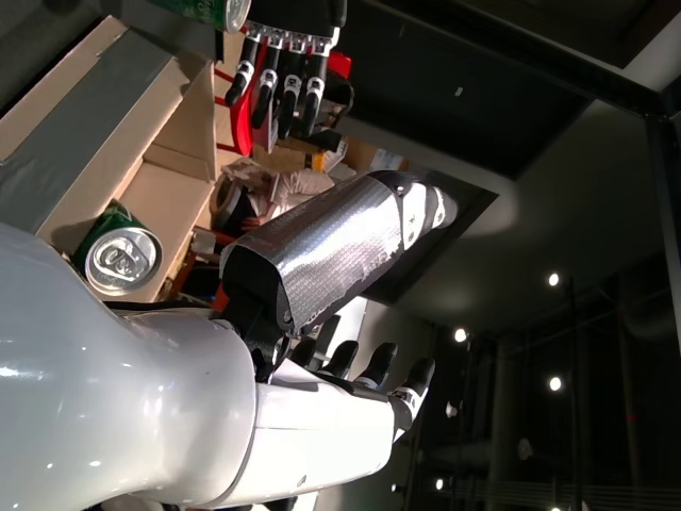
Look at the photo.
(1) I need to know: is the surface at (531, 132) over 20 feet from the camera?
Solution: no
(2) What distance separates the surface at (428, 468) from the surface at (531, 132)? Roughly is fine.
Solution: approx 14 feet
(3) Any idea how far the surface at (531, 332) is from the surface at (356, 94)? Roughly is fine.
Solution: I'd say 12 feet.
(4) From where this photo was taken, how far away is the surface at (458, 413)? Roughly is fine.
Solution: About 18 feet from the camera.
